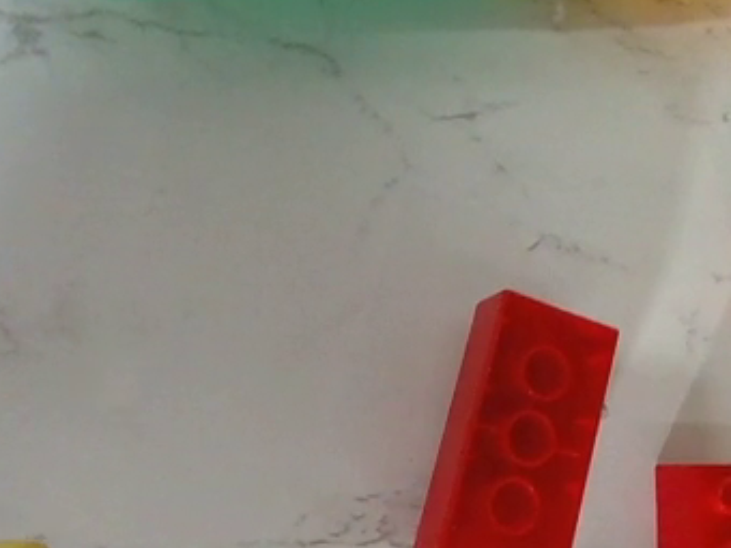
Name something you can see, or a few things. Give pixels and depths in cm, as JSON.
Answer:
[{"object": "long red brick", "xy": [519, 437], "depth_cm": 19.2}]

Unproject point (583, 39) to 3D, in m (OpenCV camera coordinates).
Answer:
(0.064, -0.068, 0.243)

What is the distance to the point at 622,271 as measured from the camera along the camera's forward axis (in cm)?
23.0

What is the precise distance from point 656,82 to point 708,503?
0.408 ft

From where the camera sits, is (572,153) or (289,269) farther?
(572,153)

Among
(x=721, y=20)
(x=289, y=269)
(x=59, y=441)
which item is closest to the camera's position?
(x=59, y=441)

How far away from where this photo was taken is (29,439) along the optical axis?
0.19 m

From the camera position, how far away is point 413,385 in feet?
0.69

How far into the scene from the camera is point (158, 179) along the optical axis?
205mm

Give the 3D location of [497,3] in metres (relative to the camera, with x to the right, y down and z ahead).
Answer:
(0.038, -0.076, 0.238)

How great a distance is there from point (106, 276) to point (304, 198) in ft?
0.16

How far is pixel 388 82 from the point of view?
22.5 cm

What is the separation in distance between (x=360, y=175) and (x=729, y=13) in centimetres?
13.7

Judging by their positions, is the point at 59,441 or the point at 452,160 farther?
the point at 452,160

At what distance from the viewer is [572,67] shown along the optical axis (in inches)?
9.45

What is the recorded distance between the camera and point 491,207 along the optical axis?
225mm

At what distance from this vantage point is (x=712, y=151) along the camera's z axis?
0.809ft
